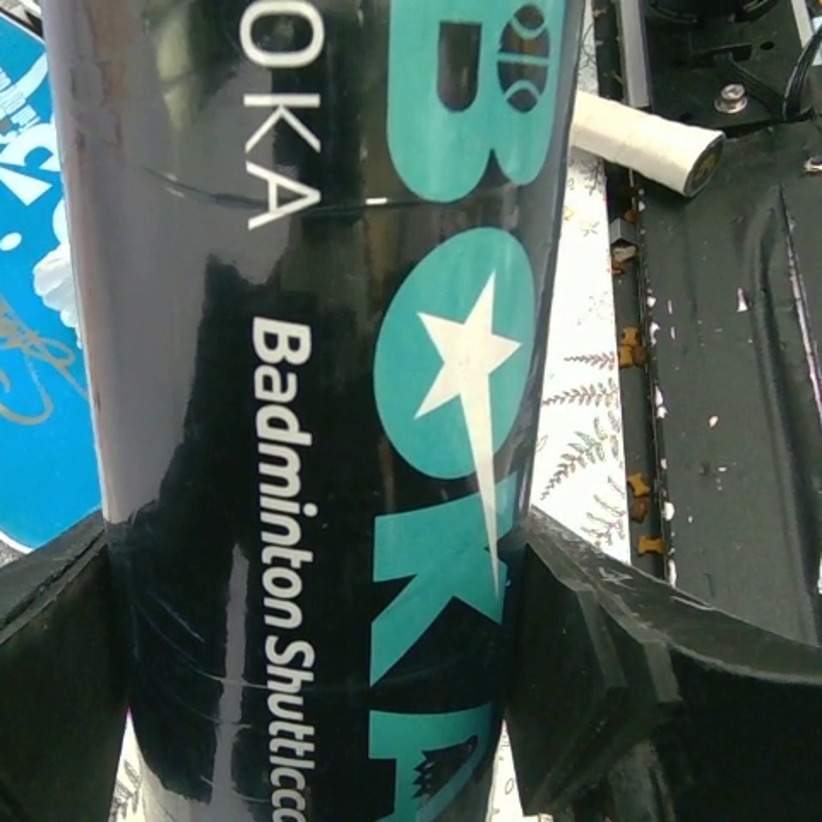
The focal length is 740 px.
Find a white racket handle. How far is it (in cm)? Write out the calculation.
Pixel: (670, 149)
Edge pixels: (635, 170), (651, 116)
Size in pixels = sqrt((651 - 635)**2 + (170 - 116)**2) = 56 px
Real size ~ 2.5 cm
Depth = focal length * real size / size in pixels = 740 * 2.5 / 56 = 33.0 cm
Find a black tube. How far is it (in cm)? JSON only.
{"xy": [312, 146], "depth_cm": 6.8}
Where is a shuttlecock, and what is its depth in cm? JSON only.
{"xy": [55, 291], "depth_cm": 46.1}
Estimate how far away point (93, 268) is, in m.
0.082
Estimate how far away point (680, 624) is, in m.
0.084
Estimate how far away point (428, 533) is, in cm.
8.7
